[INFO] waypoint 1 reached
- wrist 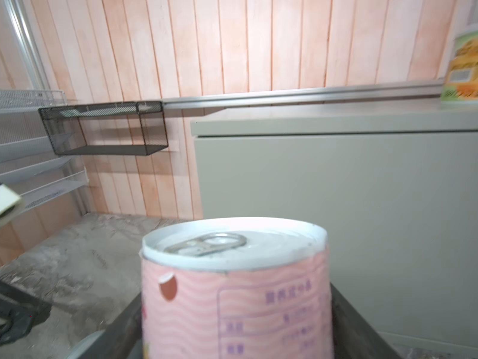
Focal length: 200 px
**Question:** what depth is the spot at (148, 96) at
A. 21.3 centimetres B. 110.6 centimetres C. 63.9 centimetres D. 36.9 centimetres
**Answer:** C

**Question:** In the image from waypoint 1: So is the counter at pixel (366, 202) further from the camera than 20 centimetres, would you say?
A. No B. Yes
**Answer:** B

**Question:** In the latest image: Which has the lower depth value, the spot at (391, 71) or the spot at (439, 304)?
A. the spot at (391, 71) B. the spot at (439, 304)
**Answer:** B

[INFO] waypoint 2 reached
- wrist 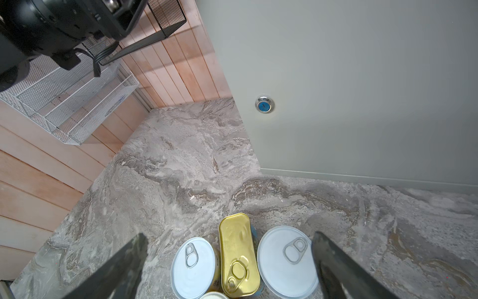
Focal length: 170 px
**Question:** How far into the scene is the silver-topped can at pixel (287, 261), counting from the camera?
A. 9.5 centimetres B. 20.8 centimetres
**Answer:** B

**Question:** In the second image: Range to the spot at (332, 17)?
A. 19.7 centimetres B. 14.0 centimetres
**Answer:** B

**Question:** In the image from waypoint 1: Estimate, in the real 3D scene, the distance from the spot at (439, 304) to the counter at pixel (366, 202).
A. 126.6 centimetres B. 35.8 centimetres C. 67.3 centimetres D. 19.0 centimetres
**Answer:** D

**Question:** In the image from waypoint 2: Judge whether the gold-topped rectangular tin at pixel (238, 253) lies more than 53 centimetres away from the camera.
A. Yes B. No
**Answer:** B

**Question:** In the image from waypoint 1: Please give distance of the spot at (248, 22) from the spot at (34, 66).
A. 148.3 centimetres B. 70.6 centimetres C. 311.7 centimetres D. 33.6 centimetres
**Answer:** B

